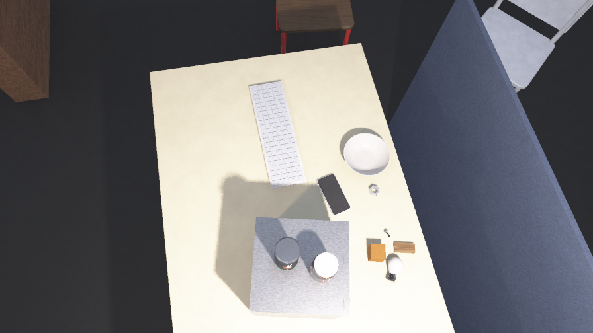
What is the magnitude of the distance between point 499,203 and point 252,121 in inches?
38.96

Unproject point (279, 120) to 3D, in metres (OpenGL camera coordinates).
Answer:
(-0.064, 0.174, -1.577)

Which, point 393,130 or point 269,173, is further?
point 393,130

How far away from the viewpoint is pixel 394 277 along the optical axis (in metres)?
1.35

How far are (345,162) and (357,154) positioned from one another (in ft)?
0.18

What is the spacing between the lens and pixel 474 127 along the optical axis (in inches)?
65.44

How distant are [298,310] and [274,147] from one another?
2.084 feet

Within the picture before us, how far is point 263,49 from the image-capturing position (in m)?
2.87

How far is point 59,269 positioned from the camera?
2.25m

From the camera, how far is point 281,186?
1478 mm

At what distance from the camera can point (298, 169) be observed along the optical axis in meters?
1.50

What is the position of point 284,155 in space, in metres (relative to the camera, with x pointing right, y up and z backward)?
(-0.042, 0.040, -1.519)

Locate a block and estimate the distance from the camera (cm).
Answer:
(404,248), 141.1 cm

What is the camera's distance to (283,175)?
148.9cm

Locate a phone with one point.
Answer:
(333, 194)

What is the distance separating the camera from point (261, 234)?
1.16m

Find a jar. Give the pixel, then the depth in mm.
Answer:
[323, 267], 1028 mm

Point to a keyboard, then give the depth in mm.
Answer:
[277, 135], 1552 mm

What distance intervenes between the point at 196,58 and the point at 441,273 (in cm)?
203.2

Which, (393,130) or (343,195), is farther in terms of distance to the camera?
(393,130)

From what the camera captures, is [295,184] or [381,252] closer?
[381,252]
